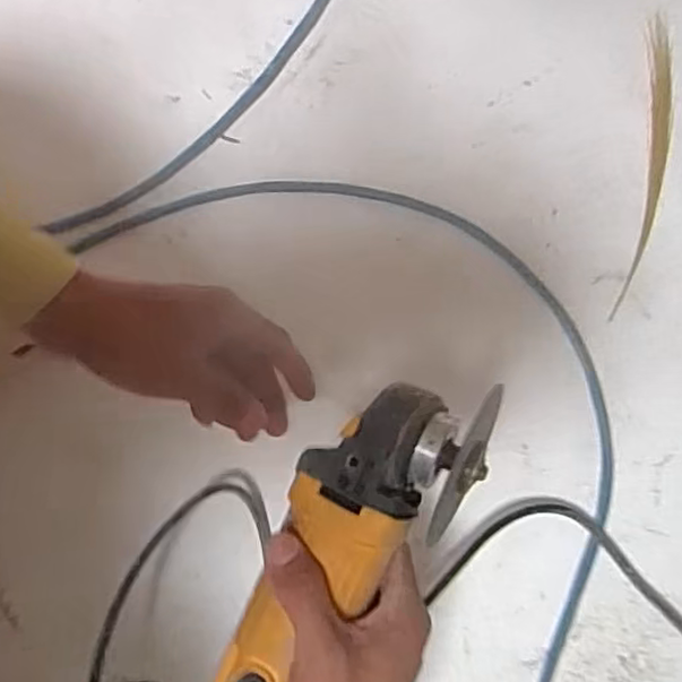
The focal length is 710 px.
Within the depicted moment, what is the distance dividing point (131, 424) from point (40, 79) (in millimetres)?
287

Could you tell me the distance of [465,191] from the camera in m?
0.552

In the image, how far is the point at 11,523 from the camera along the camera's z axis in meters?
0.538

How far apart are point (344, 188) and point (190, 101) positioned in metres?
0.144

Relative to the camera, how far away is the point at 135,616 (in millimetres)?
530

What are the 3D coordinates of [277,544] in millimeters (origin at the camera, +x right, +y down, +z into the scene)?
(-31, 101, 367)

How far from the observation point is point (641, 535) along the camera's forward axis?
20.60 inches

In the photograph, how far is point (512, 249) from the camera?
54.8cm

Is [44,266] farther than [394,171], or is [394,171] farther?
[394,171]

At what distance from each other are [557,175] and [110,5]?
387 millimetres

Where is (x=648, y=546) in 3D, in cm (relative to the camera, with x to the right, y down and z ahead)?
(22.5, 14.9, 52.2)

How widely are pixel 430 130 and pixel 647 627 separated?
404mm

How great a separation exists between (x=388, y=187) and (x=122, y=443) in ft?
0.916

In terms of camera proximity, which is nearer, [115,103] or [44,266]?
[44,266]

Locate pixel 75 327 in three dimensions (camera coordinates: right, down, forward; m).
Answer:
(-0.131, -0.007, 0.361)

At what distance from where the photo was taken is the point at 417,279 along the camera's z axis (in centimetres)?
55.2

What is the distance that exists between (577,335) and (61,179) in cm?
41.6

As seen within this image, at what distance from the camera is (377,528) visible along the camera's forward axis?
0.367 m

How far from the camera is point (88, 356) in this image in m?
0.367

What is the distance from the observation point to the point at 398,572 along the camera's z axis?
0.395 meters

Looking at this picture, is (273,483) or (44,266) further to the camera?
(273,483)
